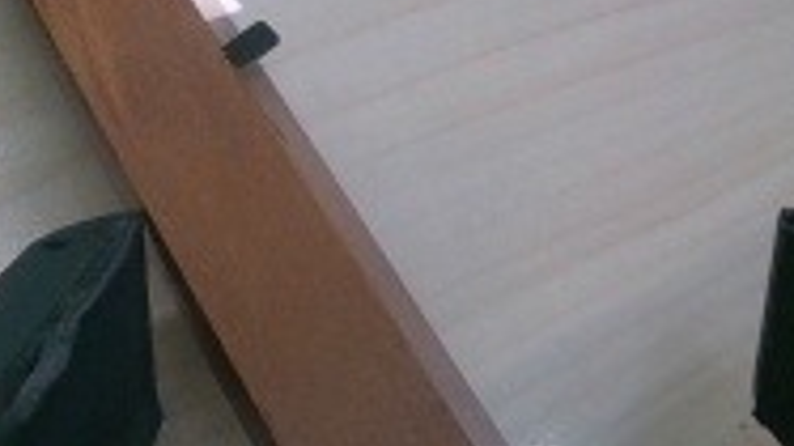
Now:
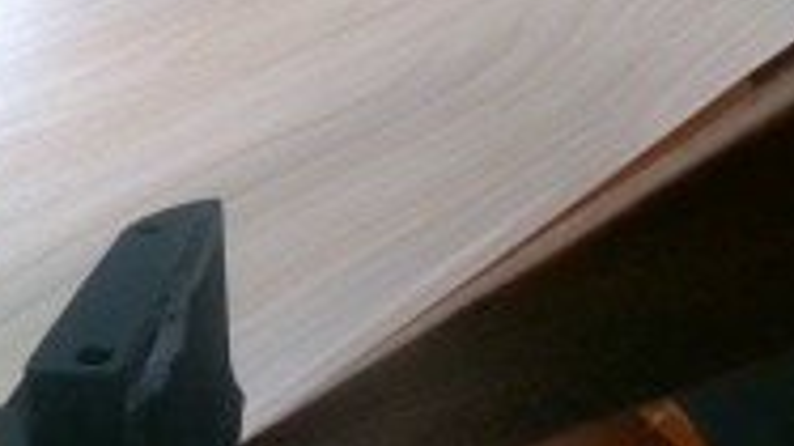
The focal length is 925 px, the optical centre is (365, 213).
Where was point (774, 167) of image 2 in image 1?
on the gripper
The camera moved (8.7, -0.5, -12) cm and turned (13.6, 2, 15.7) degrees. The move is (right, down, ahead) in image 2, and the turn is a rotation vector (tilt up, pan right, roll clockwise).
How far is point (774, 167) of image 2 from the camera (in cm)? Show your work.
Same point in image 1: it moves with the camera, so can't triangulate
Estimated depth ≈ 4.3 cm
